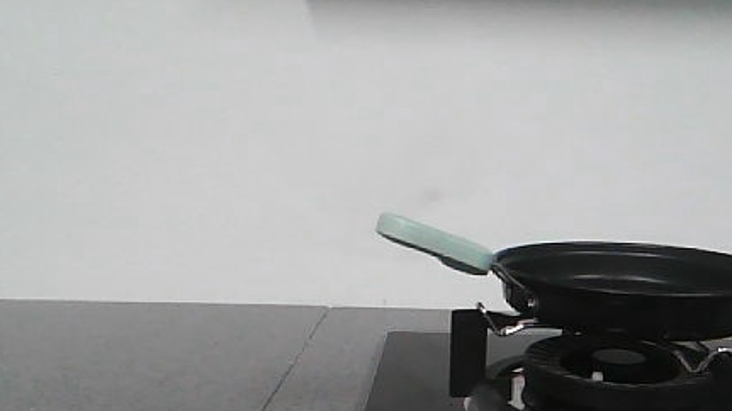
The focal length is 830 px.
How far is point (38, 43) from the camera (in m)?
0.687
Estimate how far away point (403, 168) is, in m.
0.723
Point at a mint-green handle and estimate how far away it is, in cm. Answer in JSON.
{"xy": [456, 252], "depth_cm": 39.3}
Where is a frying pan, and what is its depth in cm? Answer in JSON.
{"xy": [622, 270], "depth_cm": 53.8}
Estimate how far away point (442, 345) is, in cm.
63.0
